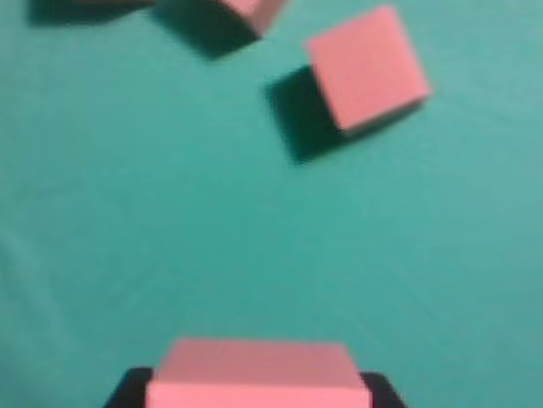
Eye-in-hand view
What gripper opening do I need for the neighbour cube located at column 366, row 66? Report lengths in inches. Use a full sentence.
Side to side, the width of the neighbour cube located at column 366, row 66 is about 1.2 in.
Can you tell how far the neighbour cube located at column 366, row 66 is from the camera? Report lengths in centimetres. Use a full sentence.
The neighbour cube located at column 366, row 66 is at a depth of 22.8 cm.
